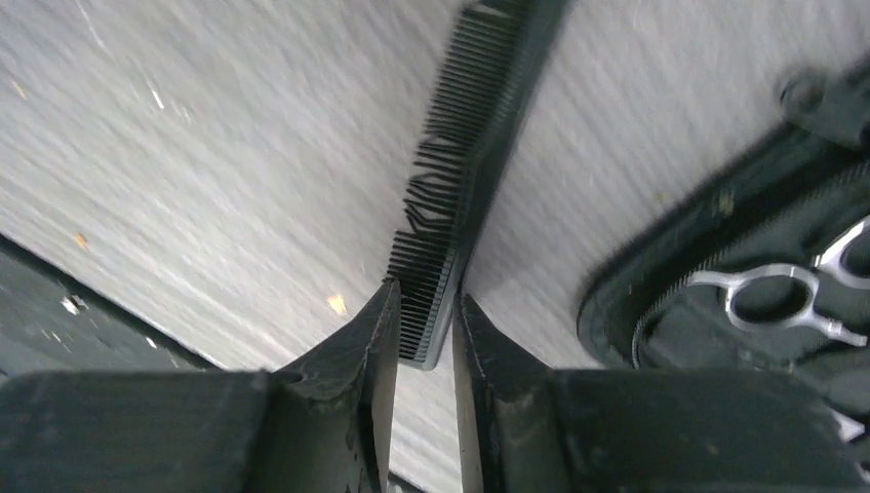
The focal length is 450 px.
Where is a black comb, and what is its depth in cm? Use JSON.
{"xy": [506, 30], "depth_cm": 10.3}
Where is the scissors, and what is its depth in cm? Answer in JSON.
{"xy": [829, 264], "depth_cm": 12.3}
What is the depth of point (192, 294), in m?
0.156
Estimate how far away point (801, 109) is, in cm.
10.7
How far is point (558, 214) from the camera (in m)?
0.131
